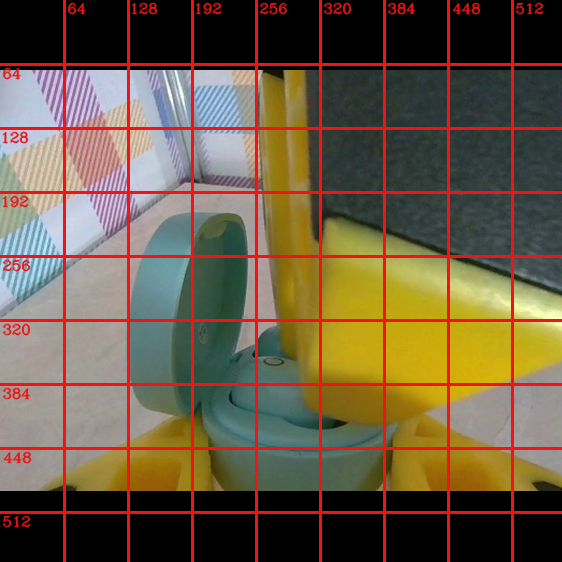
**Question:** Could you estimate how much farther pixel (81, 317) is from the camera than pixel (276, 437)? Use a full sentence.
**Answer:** The distance from the camera to pixel (81, 317) minus the distance to pixel (276, 437) comes out to 46.4 cm.

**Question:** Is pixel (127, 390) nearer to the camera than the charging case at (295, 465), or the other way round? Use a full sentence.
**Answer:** Of pixel (127, 390) and the charging case at (295, 465), the one nearer the lens is the charging case at (295, 465).

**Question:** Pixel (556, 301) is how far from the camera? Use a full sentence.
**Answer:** Relative to the camera, pixel (556, 301) sits at a depth of 3.9 cm.

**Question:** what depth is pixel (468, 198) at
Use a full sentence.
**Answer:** The camera is separated from pixel (468, 198) by 3.6 cm.

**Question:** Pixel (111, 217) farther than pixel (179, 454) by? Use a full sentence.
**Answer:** The depth of pixel (111, 217) exceeds that of pixel (179, 454) by 64.8 cm.

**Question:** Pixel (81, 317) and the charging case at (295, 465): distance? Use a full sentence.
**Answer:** The segment joining pixel (81, 317) and the charging case at (295, 465) has a length of 52.8 cm.

